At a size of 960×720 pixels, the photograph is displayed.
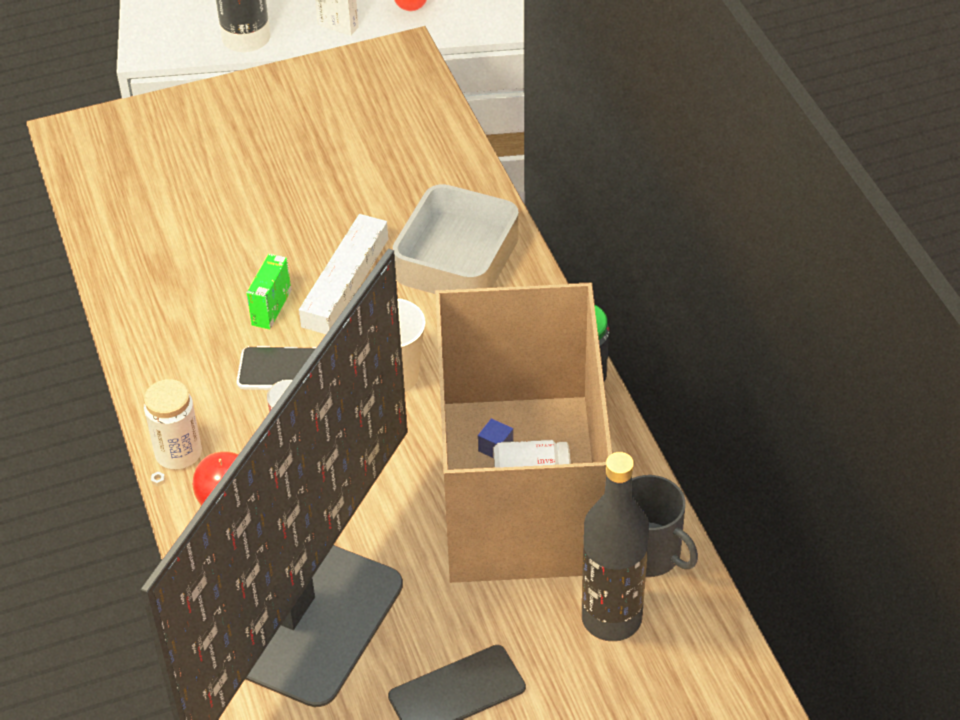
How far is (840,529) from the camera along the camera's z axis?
2522 mm

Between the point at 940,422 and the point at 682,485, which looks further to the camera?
the point at 682,485

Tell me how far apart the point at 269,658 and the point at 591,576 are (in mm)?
408

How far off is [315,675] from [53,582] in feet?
3.578

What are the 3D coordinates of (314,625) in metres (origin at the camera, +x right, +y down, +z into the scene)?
(-0.204, 0.328, 2.389)

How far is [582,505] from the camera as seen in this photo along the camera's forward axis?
233.5 cm

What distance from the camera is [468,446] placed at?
2.585 metres

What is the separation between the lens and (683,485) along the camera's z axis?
312.2 cm

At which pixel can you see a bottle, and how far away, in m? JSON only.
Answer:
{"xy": [614, 557], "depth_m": 2.248}

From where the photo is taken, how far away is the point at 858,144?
399.9 cm

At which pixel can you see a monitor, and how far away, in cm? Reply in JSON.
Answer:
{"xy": [283, 529], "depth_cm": 222.3}

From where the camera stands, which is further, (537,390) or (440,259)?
(440,259)

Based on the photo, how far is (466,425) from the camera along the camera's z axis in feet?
8.563

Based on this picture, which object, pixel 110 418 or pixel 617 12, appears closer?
pixel 617 12

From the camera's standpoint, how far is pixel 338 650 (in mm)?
2364

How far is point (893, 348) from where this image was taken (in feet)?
7.271

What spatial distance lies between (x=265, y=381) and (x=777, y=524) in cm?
75.0

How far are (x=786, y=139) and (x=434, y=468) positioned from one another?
635 mm

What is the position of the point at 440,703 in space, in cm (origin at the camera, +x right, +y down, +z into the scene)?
(-4.7, 41.0, 231.2)
